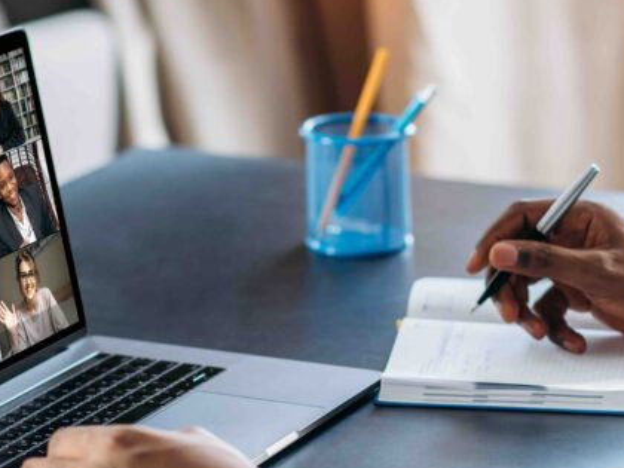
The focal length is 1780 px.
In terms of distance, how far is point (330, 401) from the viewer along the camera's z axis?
1.30 m

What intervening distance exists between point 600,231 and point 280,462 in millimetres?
410

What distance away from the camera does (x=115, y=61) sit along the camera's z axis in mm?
2943

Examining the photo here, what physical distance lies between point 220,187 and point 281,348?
1.52ft

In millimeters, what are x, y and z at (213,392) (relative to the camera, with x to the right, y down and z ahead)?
(-73, 118, 1328)

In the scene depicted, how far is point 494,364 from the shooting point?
4.43 feet

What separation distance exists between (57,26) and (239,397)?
166 cm

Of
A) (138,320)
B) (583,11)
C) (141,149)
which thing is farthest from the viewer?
(583,11)

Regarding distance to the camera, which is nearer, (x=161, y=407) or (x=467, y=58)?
(x=161, y=407)

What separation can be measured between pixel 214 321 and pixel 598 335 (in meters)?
0.32

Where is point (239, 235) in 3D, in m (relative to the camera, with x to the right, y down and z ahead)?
(-0.07, 0.00, 1.71)

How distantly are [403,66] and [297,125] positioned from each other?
9.3 inches

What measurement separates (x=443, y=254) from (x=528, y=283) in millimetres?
190

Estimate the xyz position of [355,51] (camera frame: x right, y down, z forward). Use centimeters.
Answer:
(8, -32, 314)

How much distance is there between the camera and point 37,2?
308 centimetres

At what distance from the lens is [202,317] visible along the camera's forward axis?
150 centimetres

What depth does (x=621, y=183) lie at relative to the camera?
2.81m

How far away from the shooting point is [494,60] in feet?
9.42

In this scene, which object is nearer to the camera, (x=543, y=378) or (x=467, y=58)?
(x=543, y=378)

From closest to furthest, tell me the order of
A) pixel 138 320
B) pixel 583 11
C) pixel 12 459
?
pixel 12 459, pixel 138 320, pixel 583 11

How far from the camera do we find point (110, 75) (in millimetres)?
2934

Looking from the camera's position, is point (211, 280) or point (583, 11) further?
point (583, 11)

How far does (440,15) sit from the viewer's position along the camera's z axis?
113 inches
